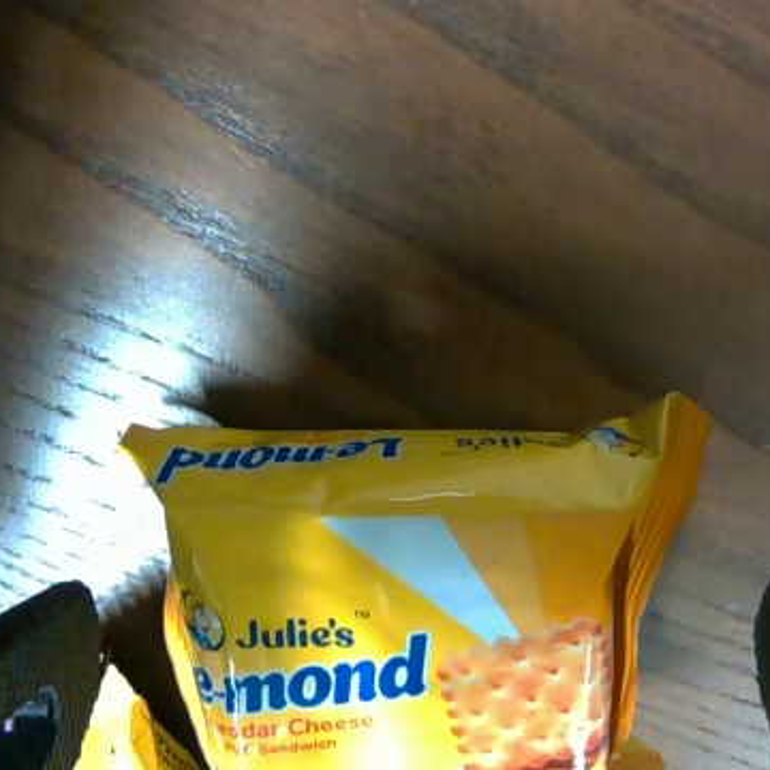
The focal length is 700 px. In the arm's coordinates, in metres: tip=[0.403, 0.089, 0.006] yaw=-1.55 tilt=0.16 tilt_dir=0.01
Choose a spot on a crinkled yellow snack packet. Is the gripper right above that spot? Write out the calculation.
Crinkled yellow snack packet: at (416, 567)
Where the gripper would land: (415, 636)
Gap right in the image: about 0.000 m
Gap up in the image: about 0.014 m
Image right, in the arm's axes = (cos(yaw), sin(yaw)) = (cos(-1.55), sin(-1.55)) = (0.021, -1.000)
Image up, in the arm's axes = (-sin(yaw), cos(yaw)) = (1.000, 0.021)
Move = gap right * image right + gap up * image up = 0.000 * (0.021, -1.000) + 0.014 * (1.000, 0.021) = (0.014, 0.000) m
Goal = tip + move = (0.403, 0.089) + (0.014, 0.000) = (0.417, 0.089) m
Distance to move = sqrt(0.014^2 + 0.000^2) = 0.014 m
Lined up (within 0.02 m)? 0.014 < 0.02, so yes
